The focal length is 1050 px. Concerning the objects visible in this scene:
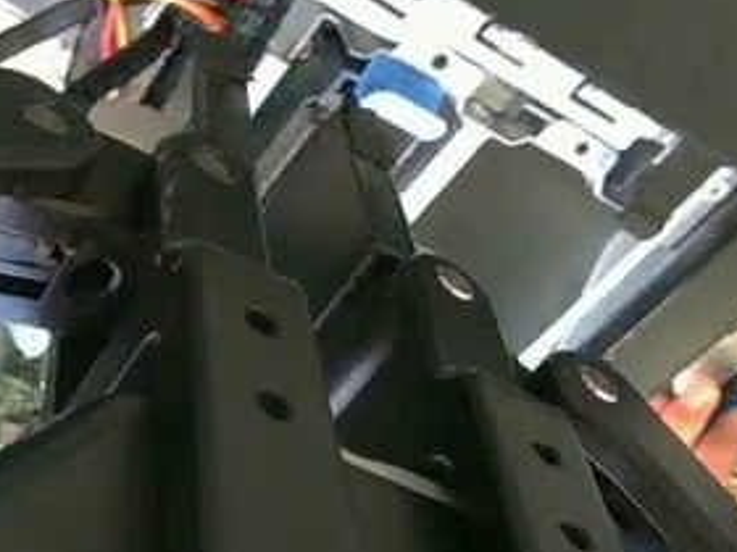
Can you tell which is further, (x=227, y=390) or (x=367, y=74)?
(x=367, y=74)

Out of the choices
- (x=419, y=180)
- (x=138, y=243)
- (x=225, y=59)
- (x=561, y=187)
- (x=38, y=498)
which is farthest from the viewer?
(x=561, y=187)

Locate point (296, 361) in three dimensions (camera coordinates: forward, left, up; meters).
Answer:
(0.089, 0.006, -0.007)

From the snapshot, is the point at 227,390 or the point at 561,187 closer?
the point at 227,390

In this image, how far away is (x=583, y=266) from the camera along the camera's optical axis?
24.7 cm

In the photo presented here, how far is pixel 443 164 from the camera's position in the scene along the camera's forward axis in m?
0.21

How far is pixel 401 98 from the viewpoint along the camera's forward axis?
185mm

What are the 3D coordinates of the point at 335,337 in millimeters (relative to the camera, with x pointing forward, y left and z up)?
(127, 4, -7)

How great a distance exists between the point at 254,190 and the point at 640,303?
0.12m

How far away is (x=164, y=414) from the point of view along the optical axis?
82mm

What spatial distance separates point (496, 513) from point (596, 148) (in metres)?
0.13

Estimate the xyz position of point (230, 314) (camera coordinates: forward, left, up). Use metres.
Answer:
(0.089, 0.012, -0.003)

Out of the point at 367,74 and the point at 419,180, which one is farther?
the point at 419,180

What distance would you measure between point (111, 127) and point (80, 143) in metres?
0.01

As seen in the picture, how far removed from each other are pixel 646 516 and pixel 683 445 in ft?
0.05

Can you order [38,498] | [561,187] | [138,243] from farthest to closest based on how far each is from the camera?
[561,187], [138,243], [38,498]

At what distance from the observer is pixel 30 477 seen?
0.235 feet

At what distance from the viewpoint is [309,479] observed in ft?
0.25

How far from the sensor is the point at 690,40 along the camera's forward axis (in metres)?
0.18

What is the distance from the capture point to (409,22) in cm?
16.9

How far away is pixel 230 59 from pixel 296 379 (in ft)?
0.24

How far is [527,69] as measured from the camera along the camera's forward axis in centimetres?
17.9
